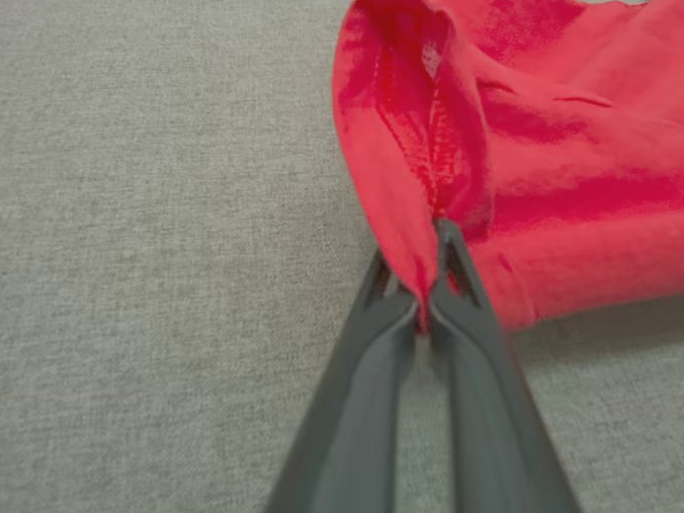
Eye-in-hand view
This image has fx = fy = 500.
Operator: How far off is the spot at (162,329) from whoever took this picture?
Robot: 6 in
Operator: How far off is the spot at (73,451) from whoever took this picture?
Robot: 5 in
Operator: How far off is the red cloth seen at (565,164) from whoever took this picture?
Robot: 5 in
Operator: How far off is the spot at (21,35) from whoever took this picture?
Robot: 9 in
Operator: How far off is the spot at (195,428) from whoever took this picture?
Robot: 5 in
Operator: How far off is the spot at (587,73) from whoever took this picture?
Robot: 8 in
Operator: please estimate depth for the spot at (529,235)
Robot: 5 in
